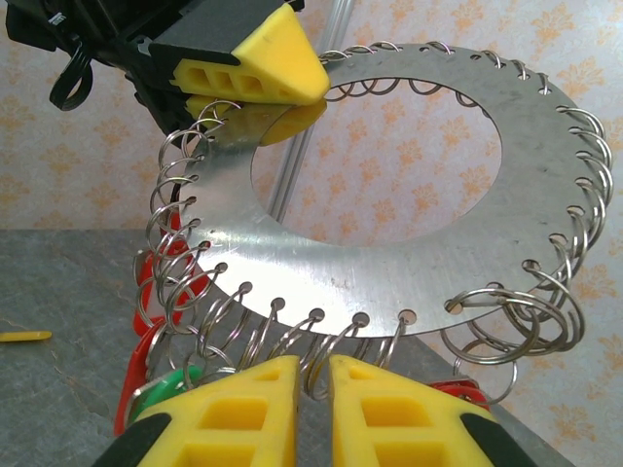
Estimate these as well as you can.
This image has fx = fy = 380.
Which is nearest the camera out of point 244,140 and point 54,79? Reply in plain English.
Answer: point 244,140
Which is nearest the camera out of point 547,358 and point 425,107? Reply in plain English.
Answer: point 547,358
Which is nearest the camera out of point 56,339 and point 223,255? Reply in plain English.
Answer: point 223,255
Measure point 547,358 to point 178,116, straight line. No need to be exact. Reply in plain English.
Answer: Looks like 0.59 m.
I want to know how far point 178,116 is from the camera. No need to be exact. Reply in plain English.
Answer: Around 0.19 m.
Estimate the true distance between point 425,107 and point 54,79. No need to be exact. Reply in plain English.
Answer: Roughly 0.62 m in a straight line.
